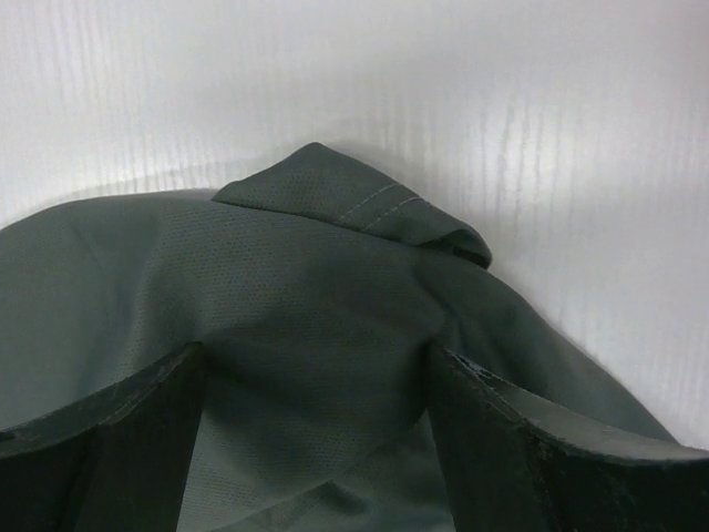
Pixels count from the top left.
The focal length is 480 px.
<question>what is distance of the grey cloth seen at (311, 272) to the camera
No need to be exact. Spell it out.</question>
<answer>Fourteen centimetres</answer>
